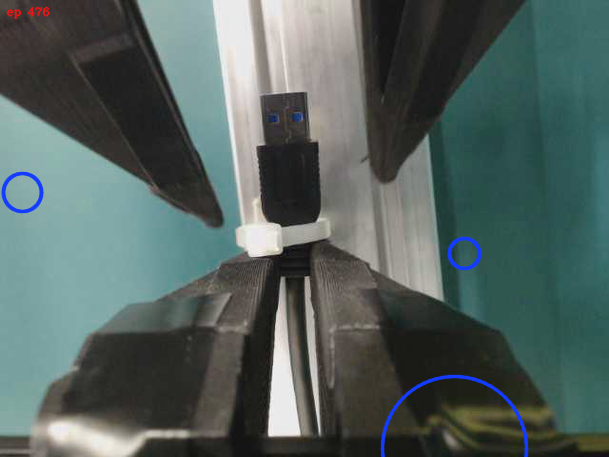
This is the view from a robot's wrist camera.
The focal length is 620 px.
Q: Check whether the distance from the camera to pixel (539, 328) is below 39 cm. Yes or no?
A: yes
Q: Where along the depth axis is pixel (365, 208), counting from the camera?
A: 19.8 cm
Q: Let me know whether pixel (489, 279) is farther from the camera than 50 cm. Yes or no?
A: no
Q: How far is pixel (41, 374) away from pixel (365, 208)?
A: 13.2 cm
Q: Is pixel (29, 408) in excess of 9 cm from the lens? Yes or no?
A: yes
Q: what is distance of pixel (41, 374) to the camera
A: 22.5 cm
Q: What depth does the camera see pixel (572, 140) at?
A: 20.9 cm
